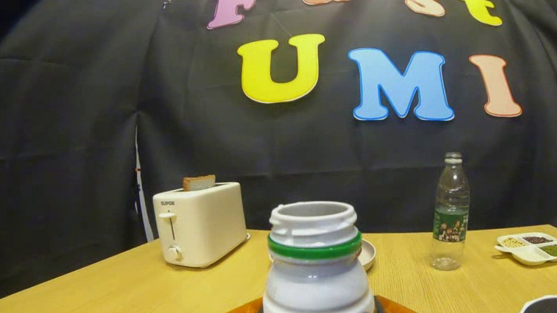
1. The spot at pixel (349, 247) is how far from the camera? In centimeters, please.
~8.7 centimeters
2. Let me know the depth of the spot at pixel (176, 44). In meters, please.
~0.950 meters
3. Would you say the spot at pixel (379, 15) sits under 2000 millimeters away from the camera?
yes
